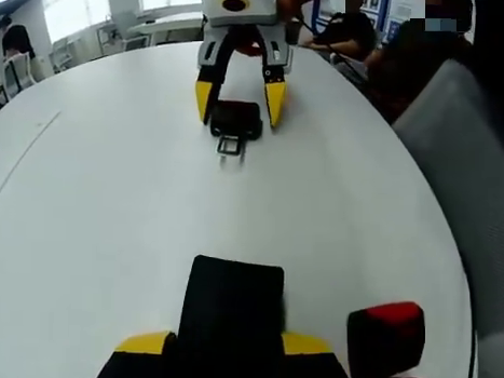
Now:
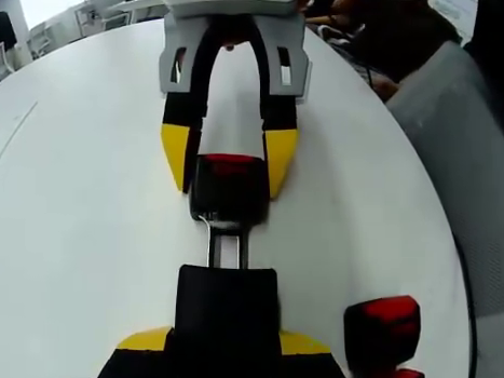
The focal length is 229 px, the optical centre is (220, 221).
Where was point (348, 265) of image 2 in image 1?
[352, 272]
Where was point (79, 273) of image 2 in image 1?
[90, 267]
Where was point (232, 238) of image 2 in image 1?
moved
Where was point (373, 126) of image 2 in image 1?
[379, 145]
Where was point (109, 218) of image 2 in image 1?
[125, 219]
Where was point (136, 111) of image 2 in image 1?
[155, 125]
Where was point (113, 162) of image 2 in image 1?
[132, 169]
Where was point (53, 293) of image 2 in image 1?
[62, 284]
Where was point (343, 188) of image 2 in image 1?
[348, 201]
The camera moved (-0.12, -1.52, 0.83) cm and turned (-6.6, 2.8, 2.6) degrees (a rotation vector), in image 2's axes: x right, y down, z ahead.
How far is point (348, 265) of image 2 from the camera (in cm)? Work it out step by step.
Match in image 1: (352, 272)
Lens distortion: too large to triangulate
Depth: about 14.1 cm
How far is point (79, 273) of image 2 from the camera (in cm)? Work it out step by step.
Match in image 1: (90, 267)
Lens distortion: too large to triangulate
Depth: about 13.8 cm
